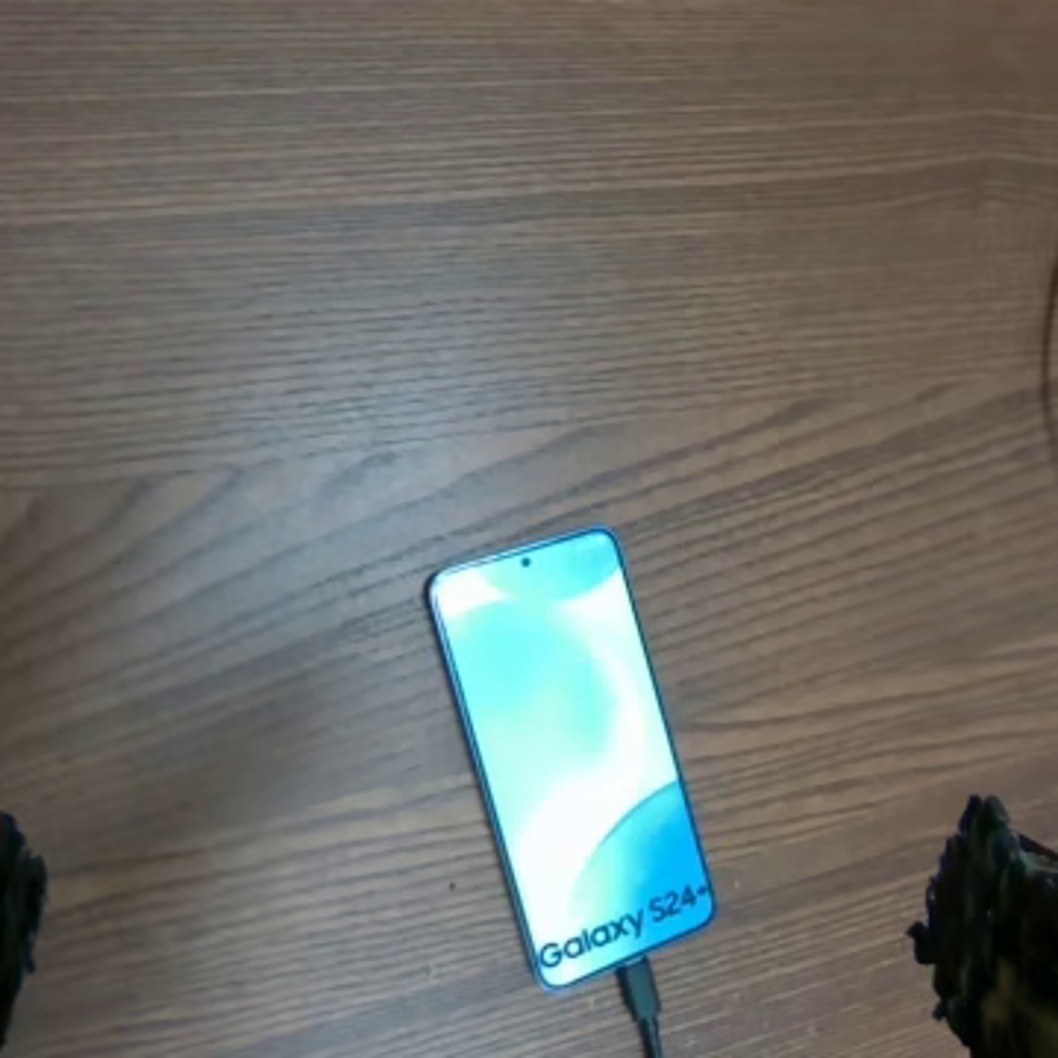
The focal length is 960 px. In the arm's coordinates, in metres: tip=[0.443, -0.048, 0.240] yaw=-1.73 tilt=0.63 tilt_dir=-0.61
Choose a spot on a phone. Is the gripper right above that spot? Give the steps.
Phone: pixel (533, 606)
Spot straight below the gripper: (277, 694)
Gap right in the picture ≈ 0.090 m
Gap up in the picture ≈ 0.031 m
Picture right, in the arm's axes = (cos(yaw), sin(yaw)) = (cos(-1.73), sin(-1.73)) = (-0.159, -0.987)
Picture up, in the arm's axes = (-sin(yaw), cos(yaw)) = (0.987, -0.159)
Move = gap right × picture right + gap up × picture up = 0.090 × (-0.159, -0.987) + 0.031 × (0.987, -0.159) = (0.016, -0.094) m
Goal = tip + move = (0.443, -0.048) + (0.016, -0.094) = (0.459, -0.142) m
Distance to move = √(0.016² + (-0.094)²) = 0.095 m
Lined up (within 0.02 m)? 0.095 ≥ 0.02, so no
